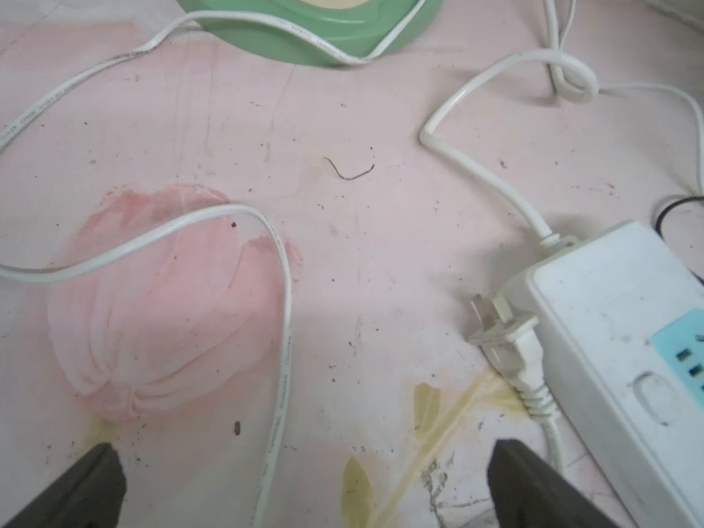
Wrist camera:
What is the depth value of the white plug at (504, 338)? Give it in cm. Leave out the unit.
17.8
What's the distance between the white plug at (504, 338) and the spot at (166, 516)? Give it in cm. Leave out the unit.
14.9
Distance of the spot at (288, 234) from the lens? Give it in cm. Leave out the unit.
19.3
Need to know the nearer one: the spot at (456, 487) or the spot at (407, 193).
spot at (456, 487)
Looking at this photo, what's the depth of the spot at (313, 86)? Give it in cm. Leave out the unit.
23.8
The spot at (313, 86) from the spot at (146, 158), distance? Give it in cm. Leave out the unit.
10.9
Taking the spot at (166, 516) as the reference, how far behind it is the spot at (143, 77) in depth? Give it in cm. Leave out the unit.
8.1
